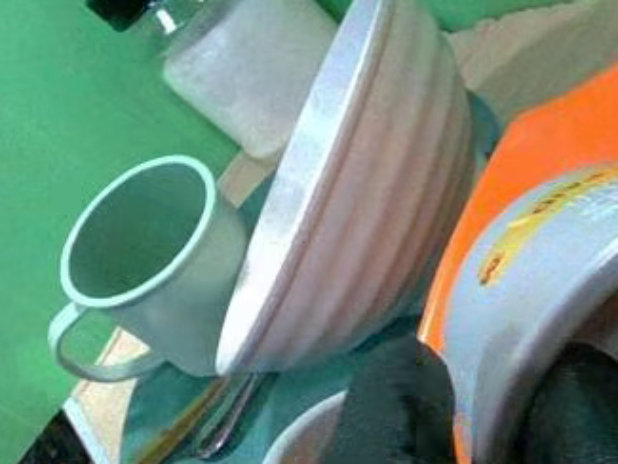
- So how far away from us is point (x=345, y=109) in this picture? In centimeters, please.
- 21 centimeters.
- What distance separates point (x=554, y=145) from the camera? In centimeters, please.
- 20 centimeters.
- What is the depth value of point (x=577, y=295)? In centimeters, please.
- 8 centimeters.
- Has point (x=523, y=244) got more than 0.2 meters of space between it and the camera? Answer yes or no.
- No.
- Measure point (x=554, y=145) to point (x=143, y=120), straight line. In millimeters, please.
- 409 millimeters.
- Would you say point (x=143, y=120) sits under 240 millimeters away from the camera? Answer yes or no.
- No.
